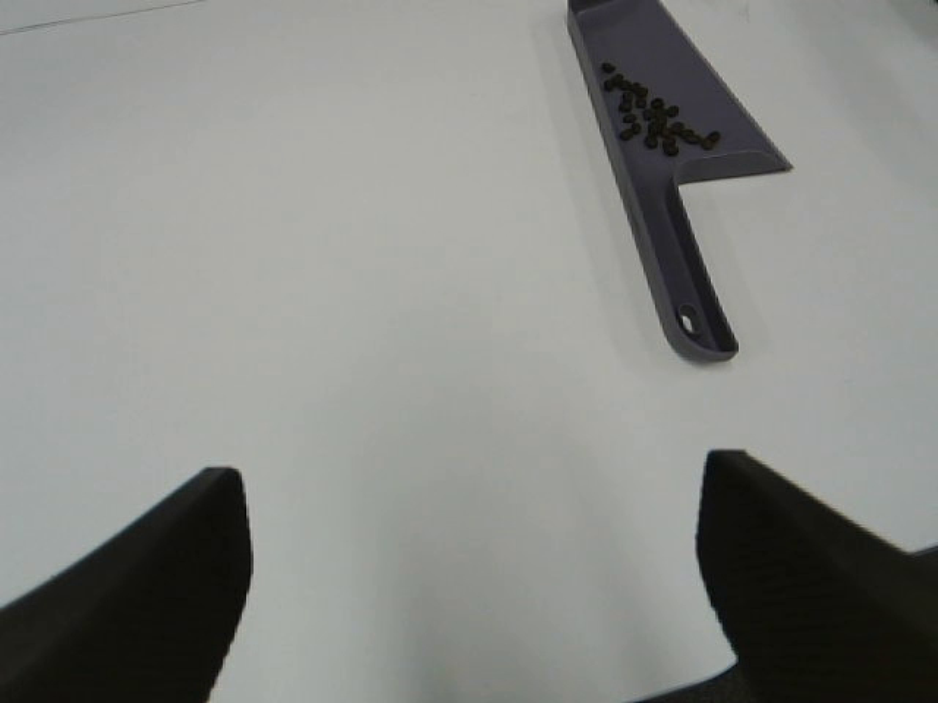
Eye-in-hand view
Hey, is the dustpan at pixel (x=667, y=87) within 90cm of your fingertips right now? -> yes
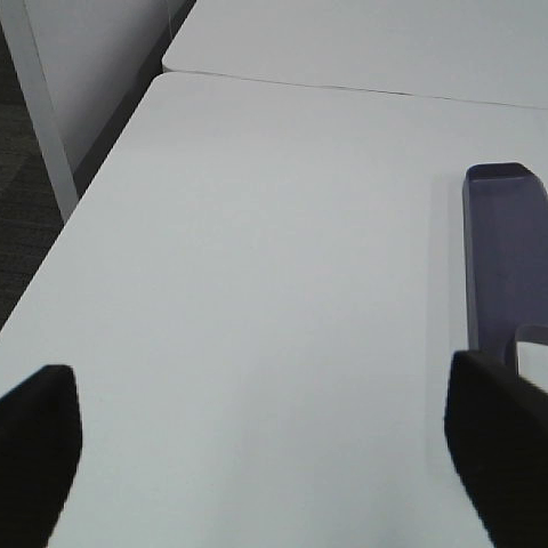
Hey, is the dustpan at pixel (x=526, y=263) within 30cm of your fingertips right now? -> no
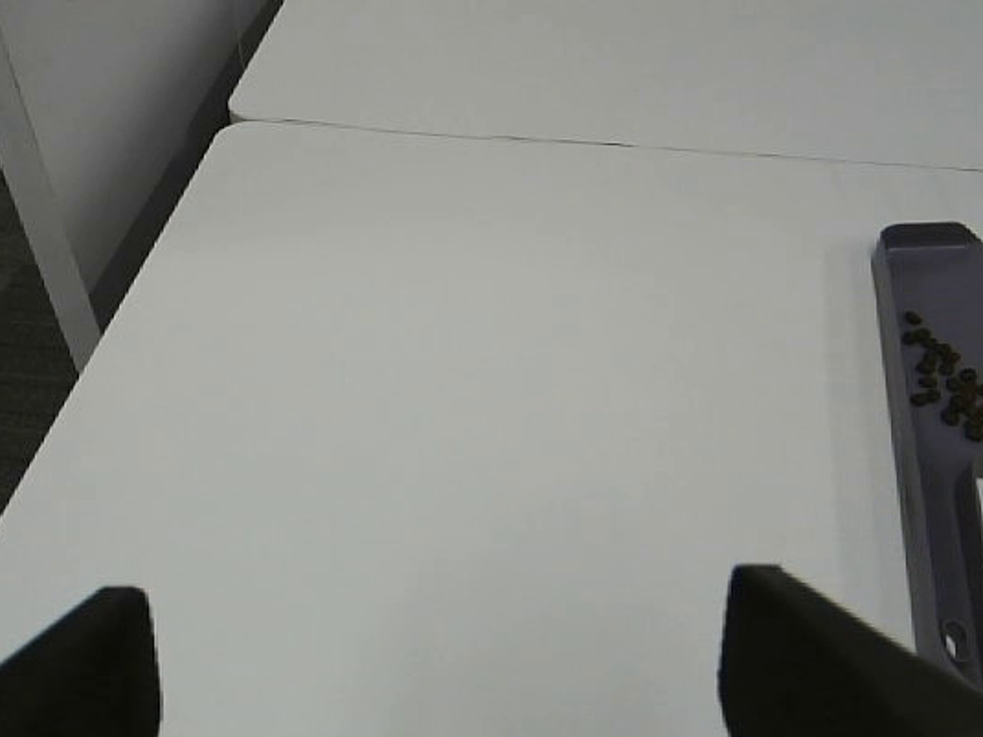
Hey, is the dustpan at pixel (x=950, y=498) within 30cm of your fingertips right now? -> no
